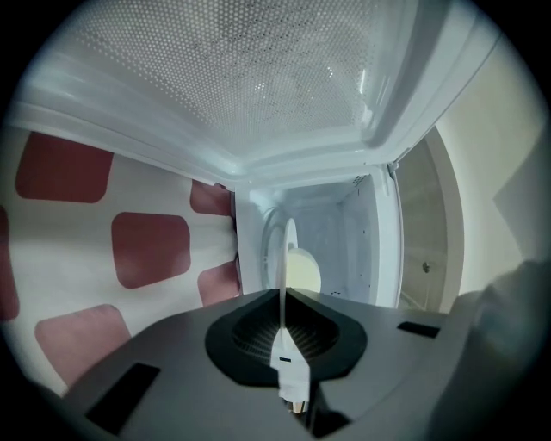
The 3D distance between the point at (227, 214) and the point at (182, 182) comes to 9 centimetres.
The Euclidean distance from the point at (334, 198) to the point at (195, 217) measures 34 centimetres.
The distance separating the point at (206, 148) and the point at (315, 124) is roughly 10 centimetres.
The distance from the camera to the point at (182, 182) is 14 centimetres.
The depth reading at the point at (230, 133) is 10 centimetres.
